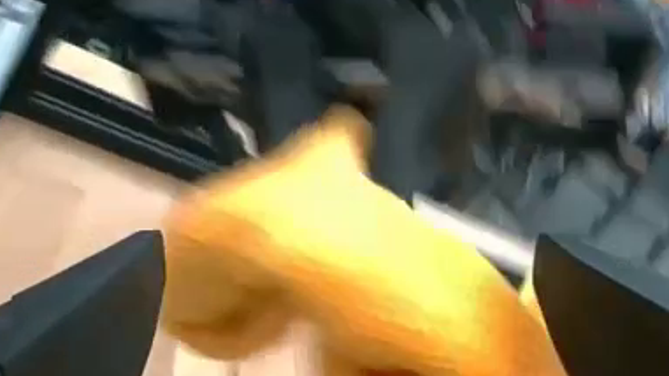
**Where along the depth axis is point <304, 373>, counting from the camera?
Options: 203 mm | 433 mm | 95 mm | 45 mm**
433 mm

**So how far away from us is point <422, 338> in this picture?
Options: 192 mm | 689 mm | 101 mm | 364 mm**
101 mm

**What's the distance from my viewpoint to the orange towel seen at <329, 257>?
Options: 57 mm | 104 mm | 189 mm | 345 mm**
104 mm

**Report the point-to-point distance between the orange towel seen at <329, 257> and point <657, 137>.
Options: 4176 mm | 1200 mm | 2239 mm**
4176 mm

**Which lies at the greater depth: point <657, 137> or point <23, 355>?
Options: point <23, 355> | point <657, 137>**
point <657, 137>

